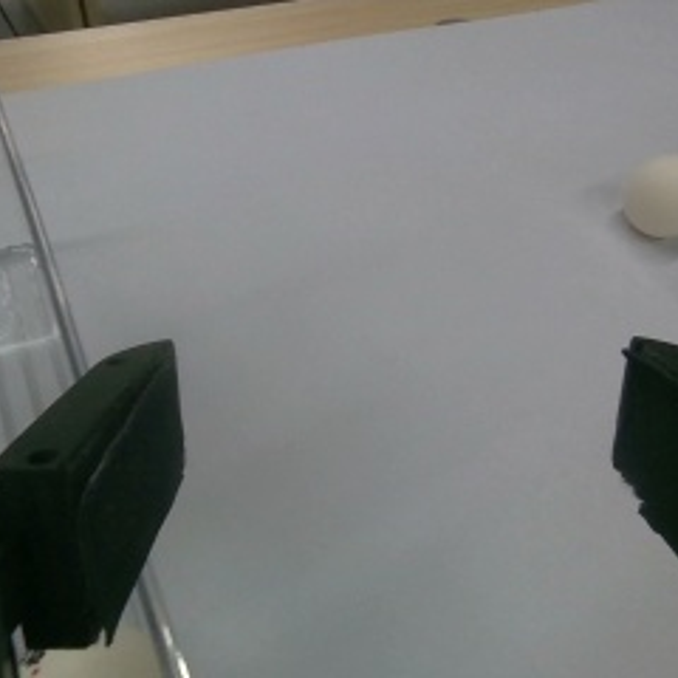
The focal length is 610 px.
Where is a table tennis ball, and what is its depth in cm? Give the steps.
Position in the image: (670, 190)
Endpoints: (669, 156), (669, 235)
Apparent span = 235 − 156 = 79 px
Real span ≈ 3.7 cm
Depth = focal length × real span / apparent span = 610 × 3.7 / 79 = 28.6 cm
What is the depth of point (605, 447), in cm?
22.6
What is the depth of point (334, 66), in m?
0.373
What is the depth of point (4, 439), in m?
0.200
